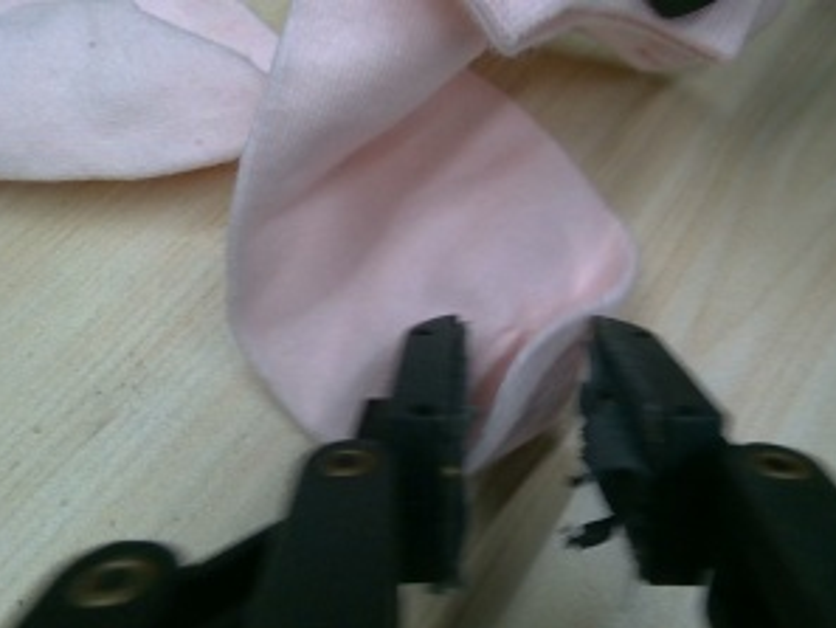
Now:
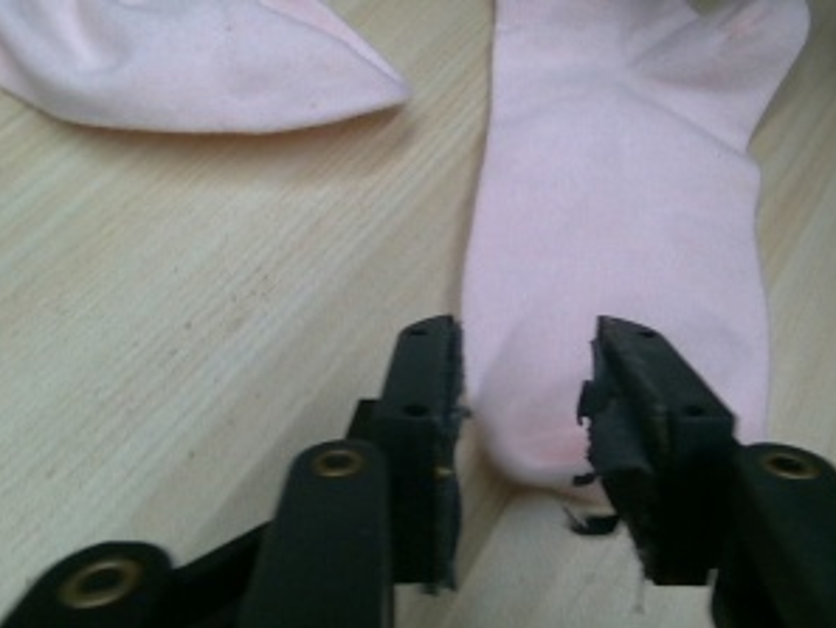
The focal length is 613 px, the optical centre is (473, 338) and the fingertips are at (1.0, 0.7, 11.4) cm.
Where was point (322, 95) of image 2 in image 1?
[210, 128]
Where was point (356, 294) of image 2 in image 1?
[250, 386]
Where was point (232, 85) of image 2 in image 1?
[94, 121]
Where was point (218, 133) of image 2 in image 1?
[85, 180]
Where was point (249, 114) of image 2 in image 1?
[117, 156]
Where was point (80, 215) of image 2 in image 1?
out of view
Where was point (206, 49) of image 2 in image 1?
[63, 73]
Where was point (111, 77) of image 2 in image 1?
out of view
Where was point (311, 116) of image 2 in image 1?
[196, 156]
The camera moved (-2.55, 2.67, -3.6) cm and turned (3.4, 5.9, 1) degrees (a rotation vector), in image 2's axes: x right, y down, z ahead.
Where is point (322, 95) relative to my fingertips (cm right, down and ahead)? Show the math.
Same point in image 1: (210, 128)
Lens distortion: small
Corrected for the turn = (210, 128) rotated by (-3.4, -5.9, -1) degrees = (134, 164)
Disparity in x = 134 - 322 = -188 px
Pixels from centre = 134 - 473 = -339 px
Depth = (focal length * move right - pixels from centre * move ahead) / disparity = (613 * (-2.55) - (-339) * (-3.6)) / (-188) = (-1563.15 - 1220.4) / (-188) = -2783.55 / (-188) = 14.8 cm
Right of the camera = (x - centre x) * depth / focal length = (322 - 473) * 14.8 / 613 = -3.6 cm
Down from the camera = (y - centre y) * depth / focal length = (95 - 338) * 14.8 / 613 = -5.9 cm
From the fingertips = (right, down, depth) - fingertips = (-3.6, -5.9, 14.8) - (1.0, 0.7, 11.4) = (-4.6, -6.6, 3.4) cm
Would closing now pinch that exact spot? no
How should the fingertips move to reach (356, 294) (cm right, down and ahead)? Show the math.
Same point in image 1: (250, 386)
Lens distortion: small
Corrected for the turn = (250, 386) rotated by (-3.4, -5.9, -1) degrees = (175, 430)
Disparity in x = 175 - 356 = -181 px
Pixels from centre = 175 - 473 = -298 px
Depth = (focal length * move right - pixels from centre * move ahead) / disparity = (613 * (-2.55) - (-298) * (-3.6)) / (-181) = (-1563.15 - 1072.8) / (-181) = -2635.95 / (-181) = 14.6 cm
Right of the camera = (x - centre x) * depth / focal length = (356 - 473) * 14.6 / 613 = -2.8 cm
Down from the camera = (y - centre y) * depth / focal length = (294 - 338) * 14.6 / 613 = -1.0 cm
From the fingertips = (right, down, depth) - fingertips = (-2.8, -1.0, 14.6) - (1.0, 0.7, 11.4) = (-3.8, -1.7, 3.2) cm
Would closing now pinch that exact spot? no
